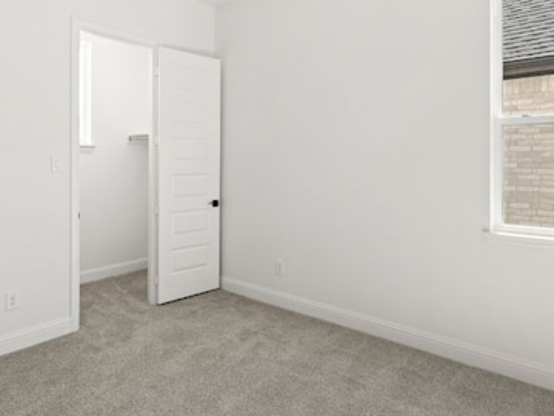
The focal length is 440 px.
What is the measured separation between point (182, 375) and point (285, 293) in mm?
1424

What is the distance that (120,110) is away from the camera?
492 centimetres

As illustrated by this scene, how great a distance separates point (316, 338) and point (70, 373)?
1.67 meters

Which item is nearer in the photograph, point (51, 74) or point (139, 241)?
point (51, 74)

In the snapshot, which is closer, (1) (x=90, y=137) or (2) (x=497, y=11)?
(2) (x=497, y=11)

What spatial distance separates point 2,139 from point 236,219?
2151 millimetres

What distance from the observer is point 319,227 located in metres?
3.75

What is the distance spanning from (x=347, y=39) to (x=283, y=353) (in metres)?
2.37

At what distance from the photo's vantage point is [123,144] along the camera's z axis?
16.4 ft

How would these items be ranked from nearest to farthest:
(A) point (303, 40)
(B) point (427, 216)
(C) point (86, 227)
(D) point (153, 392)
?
(D) point (153, 392), (B) point (427, 216), (A) point (303, 40), (C) point (86, 227)

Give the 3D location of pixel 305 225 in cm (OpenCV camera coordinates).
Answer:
(24, 14, 384)

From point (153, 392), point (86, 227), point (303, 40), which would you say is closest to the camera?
point (153, 392)

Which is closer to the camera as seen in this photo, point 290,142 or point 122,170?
point 290,142

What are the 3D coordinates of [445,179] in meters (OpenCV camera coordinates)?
(1.12, -0.20, 2.99)

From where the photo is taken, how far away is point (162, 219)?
3.99 m

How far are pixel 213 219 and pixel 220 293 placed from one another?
721mm

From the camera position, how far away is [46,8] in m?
3.05

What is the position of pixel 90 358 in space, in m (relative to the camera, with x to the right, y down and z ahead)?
(-1.24, 0.97, 3.01)

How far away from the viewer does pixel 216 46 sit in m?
4.38

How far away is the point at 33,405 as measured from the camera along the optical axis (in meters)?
2.44

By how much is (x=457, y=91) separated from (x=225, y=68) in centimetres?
233

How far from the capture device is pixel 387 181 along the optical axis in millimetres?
3283

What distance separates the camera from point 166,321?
12.0ft
